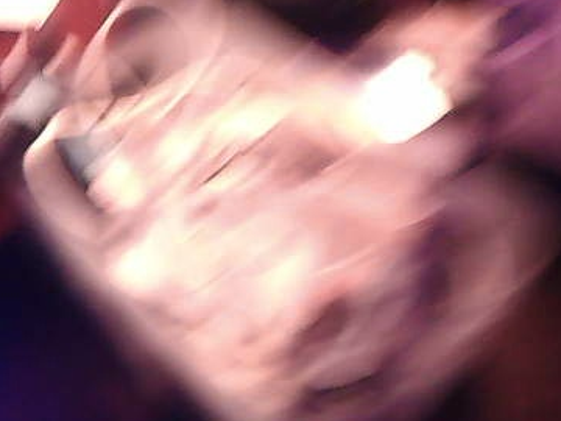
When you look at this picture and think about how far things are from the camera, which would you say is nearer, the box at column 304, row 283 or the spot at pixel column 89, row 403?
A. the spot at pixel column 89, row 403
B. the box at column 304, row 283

B

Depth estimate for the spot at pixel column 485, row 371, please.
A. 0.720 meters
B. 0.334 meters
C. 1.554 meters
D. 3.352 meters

B

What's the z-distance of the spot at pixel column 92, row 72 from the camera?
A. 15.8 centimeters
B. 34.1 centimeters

B

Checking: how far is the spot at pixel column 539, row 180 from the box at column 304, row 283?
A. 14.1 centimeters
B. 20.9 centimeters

B

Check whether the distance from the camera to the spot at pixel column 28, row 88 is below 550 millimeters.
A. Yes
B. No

A

